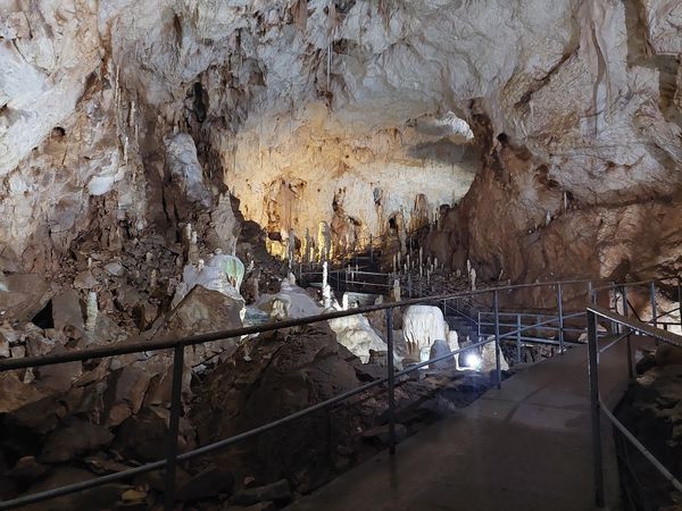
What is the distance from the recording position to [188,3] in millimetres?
10406

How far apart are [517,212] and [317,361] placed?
43.1 feet

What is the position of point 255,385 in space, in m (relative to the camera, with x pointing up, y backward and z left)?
(-1.60, -5.59, 1.06)

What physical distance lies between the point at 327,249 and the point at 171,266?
40.7 feet

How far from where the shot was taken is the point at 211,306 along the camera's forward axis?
10094 millimetres

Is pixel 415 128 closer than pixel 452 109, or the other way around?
pixel 452 109

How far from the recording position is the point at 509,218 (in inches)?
658

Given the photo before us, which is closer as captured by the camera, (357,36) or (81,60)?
(81,60)

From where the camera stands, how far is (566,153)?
43.1 ft

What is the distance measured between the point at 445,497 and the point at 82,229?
49.1 feet

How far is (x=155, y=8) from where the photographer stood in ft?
32.7

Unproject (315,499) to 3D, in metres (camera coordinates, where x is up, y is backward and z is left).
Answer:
(-1.28, -2.38, 0.13)

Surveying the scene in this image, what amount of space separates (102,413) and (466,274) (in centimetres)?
1557

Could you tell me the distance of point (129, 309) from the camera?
503 inches

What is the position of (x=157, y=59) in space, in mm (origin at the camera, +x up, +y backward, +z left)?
(5681, -13156, 5319)

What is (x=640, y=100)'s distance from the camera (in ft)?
33.4

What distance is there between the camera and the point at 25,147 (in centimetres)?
873

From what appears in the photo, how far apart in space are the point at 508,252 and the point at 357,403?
13608 mm

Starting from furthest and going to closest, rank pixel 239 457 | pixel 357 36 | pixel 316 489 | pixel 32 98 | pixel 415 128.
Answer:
pixel 415 128 → pixel 357 36 → pixel 32 98 → pixel 239 457 → pixel 316 489

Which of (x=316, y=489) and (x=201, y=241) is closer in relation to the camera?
(x=316, y=489)

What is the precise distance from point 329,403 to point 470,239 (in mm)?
17243

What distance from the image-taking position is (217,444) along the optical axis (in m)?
1.96

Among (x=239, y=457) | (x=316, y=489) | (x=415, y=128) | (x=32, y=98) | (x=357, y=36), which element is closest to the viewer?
(x=316, y=489)
